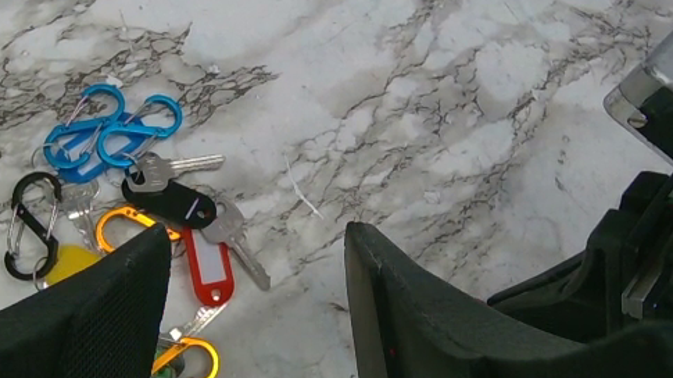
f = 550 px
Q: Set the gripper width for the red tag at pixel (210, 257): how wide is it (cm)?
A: 2.0
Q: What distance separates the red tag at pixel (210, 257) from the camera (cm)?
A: 27.0
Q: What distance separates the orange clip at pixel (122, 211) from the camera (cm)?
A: 26.1
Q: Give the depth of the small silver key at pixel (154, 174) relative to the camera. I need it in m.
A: 0.273
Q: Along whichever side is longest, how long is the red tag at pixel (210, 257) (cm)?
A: 3.3
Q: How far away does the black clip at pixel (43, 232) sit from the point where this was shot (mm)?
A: 250
